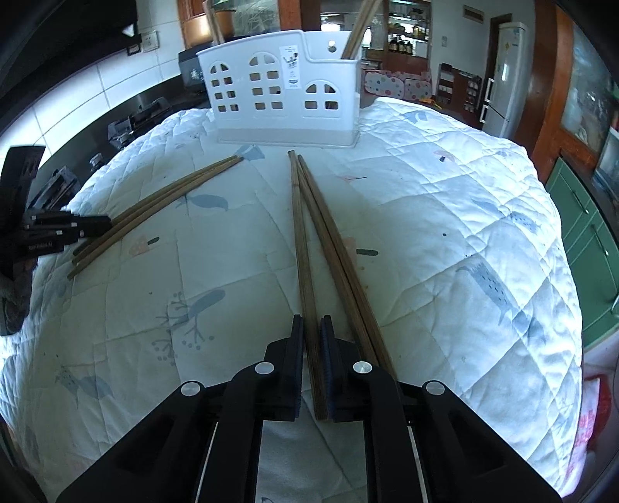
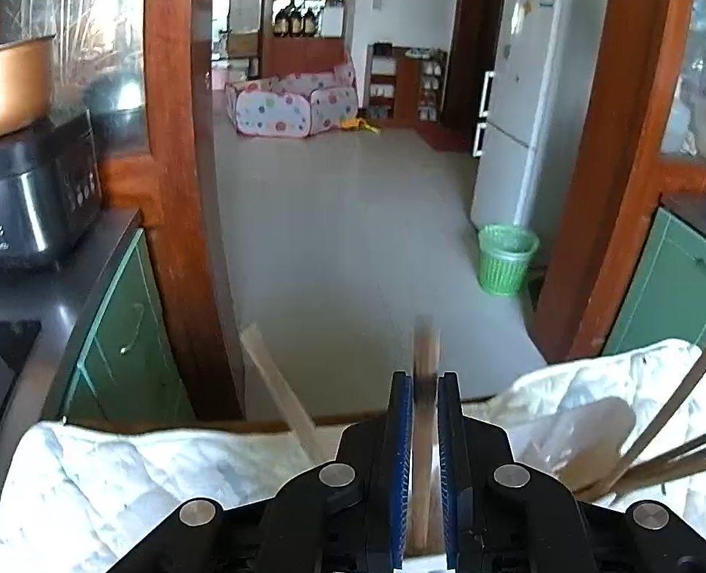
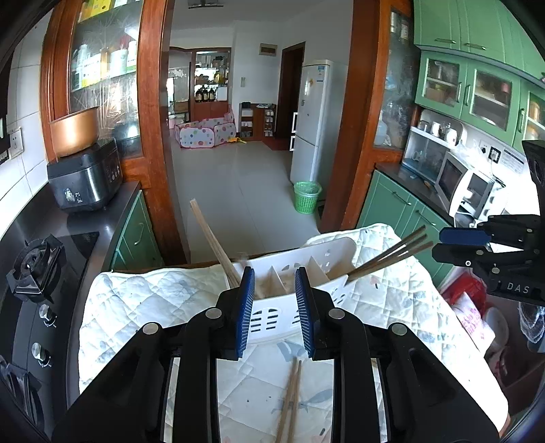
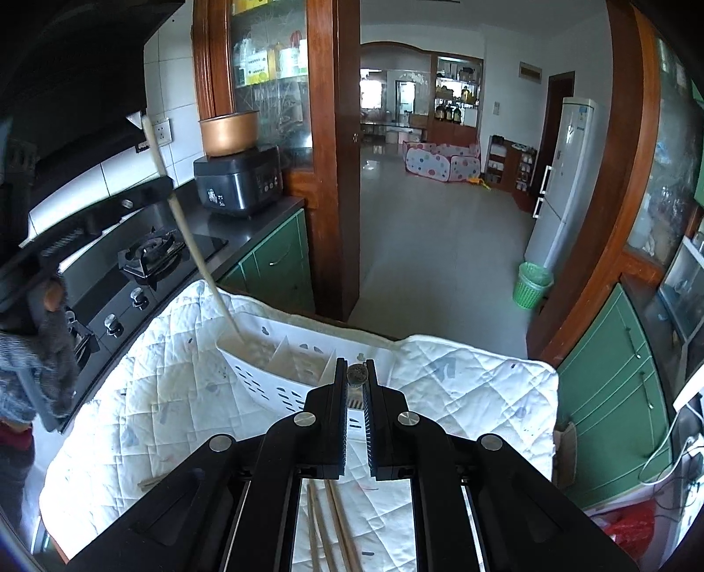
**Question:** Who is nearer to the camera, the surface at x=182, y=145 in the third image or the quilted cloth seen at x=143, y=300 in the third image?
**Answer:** the quilted cloth seen at x=143, y=300 in the third image

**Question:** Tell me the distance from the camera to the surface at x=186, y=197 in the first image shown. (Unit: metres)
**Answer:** roughly 0.216 meters

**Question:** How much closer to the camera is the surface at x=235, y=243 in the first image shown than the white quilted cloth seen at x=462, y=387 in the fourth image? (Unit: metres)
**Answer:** 0.205 meters

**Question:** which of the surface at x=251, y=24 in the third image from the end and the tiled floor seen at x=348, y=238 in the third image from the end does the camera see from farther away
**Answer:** the surface at x=251, y=24 in the third image from the end

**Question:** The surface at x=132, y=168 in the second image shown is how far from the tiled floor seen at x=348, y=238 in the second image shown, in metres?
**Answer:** roughly 1.563 meters

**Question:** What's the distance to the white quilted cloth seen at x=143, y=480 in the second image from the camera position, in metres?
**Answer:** roughly 0.348 meters

